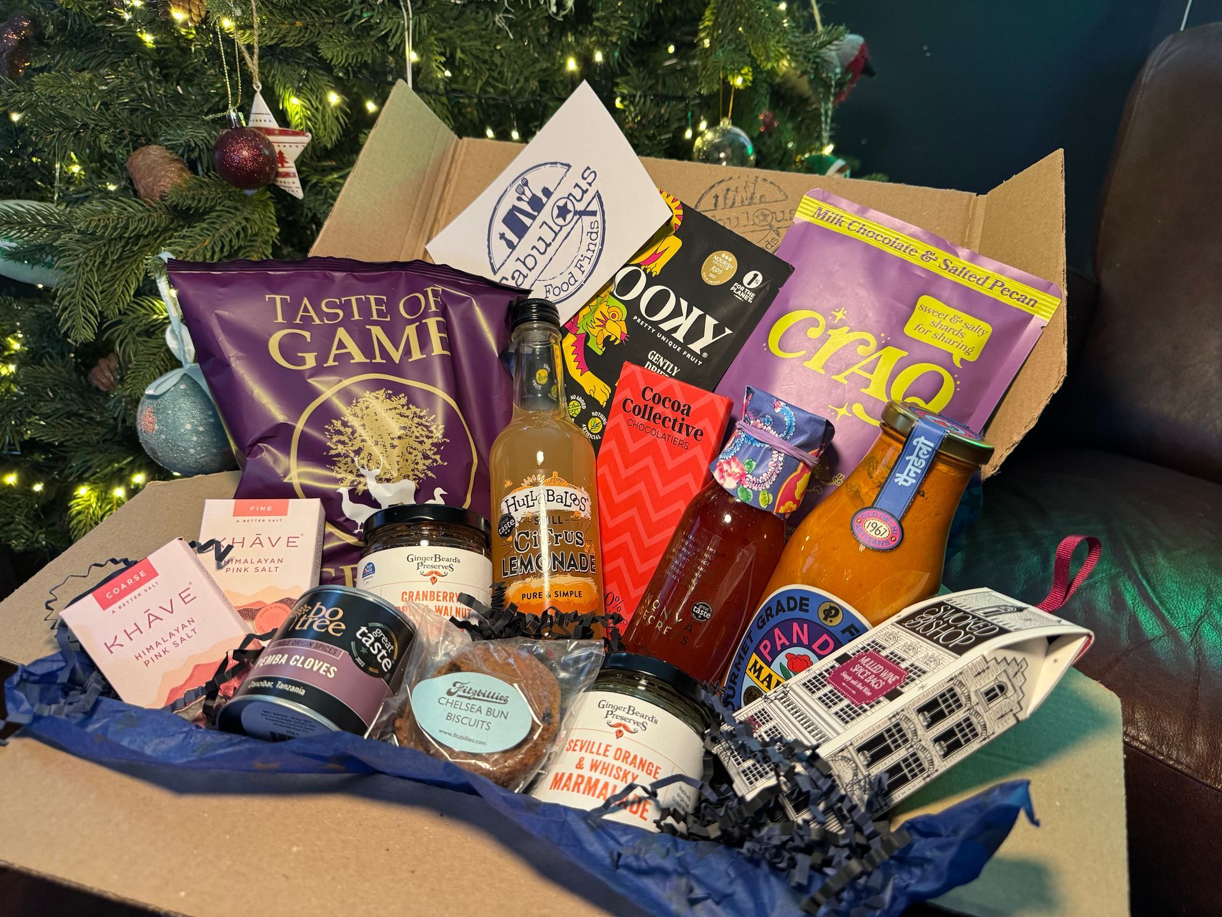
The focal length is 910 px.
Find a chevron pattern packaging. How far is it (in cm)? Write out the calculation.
Location: (652, 474)
Opposite edges: (615, 611), (676, 381)
Span in the image = √((676 − 615)² + (611 − 381)²) = 238 px
True span ≈ 14.1 cm
Depth = focal length × true span ÷ span in the image = 910 × 14.1 ÷ 238 = 53.9 cm
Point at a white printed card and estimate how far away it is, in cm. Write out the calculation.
Location: (559, 209)
Opposite edges: (483, 275), (632, 151)
Span in the image = √((632 − 483)² + (275 − 151)²) = 194 px
True span ≈ 12.7 cm
Depth = focal length × true span ÷ span in the image = 910 × 12.7 ÷ 194 = 59.6 cm
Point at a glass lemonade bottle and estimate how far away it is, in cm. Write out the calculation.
Location: (543, 481)
Opposite edges: (531, 300), (552, 608)
Span in the image = √((552 − 531)² + (608 − 300)²) = 309 px
True span ≈ 16.8 cm
Depth = focal length × true span ÷ span in the image = 910 × 16.8 ÷ 309 = 49.5 cm
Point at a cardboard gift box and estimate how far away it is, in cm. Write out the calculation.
Location: (738, 199)
Opposite edges: (353, 168), (1062, 272)
Span in the image = √((1062 − 353)² + (272 − 168)²) = 717 px
True span ≈ 46.8 cm
Depth = focal length × true span ÷ span in the image = 910 × 46.8 ÷ 717 = 59.4 cm
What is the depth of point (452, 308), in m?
0.551
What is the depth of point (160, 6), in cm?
61.7
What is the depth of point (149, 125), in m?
0.623
